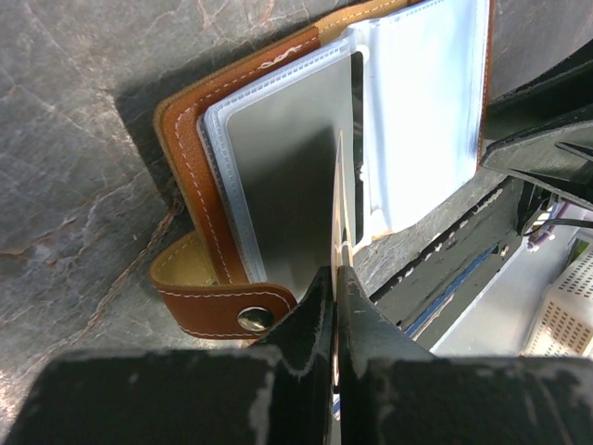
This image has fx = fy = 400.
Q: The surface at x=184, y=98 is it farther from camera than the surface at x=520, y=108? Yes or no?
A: no
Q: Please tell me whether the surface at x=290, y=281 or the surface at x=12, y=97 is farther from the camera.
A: the surface at x=290, y=281
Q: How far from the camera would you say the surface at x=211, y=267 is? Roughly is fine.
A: 119 millimeters
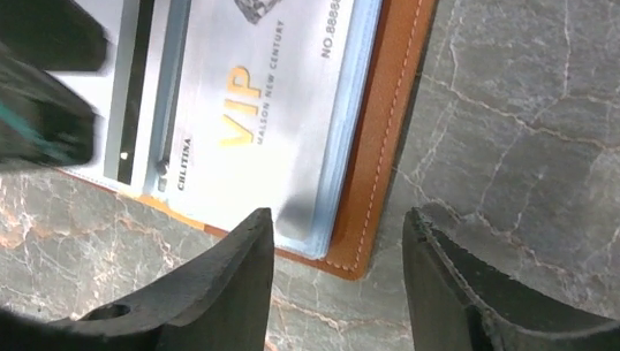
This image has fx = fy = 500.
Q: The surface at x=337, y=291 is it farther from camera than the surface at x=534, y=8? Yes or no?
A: yes
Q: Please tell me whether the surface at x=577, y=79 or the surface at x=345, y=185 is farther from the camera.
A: the surface at x=345, y=185
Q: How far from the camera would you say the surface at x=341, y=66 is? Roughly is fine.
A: 147 millimeters
